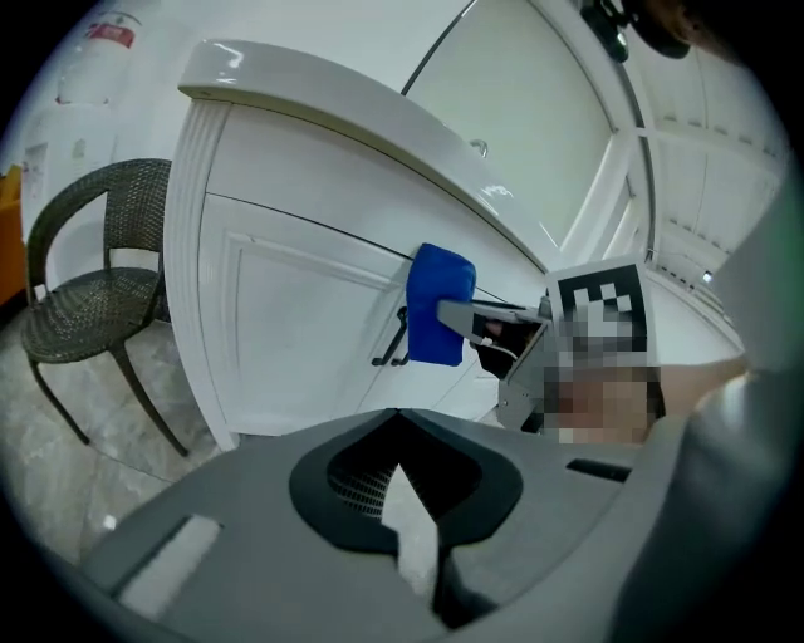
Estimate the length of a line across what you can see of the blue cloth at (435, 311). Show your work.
Actual span ~ 14.3 cm
Endpoints: (426, 362), (447, 250)
Apparent span = sqrt((447 - 426)**2 + (362 - 250)**2) = 114 px
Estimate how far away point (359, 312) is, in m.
0.263
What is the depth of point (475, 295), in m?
0.316
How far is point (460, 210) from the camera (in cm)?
21.8
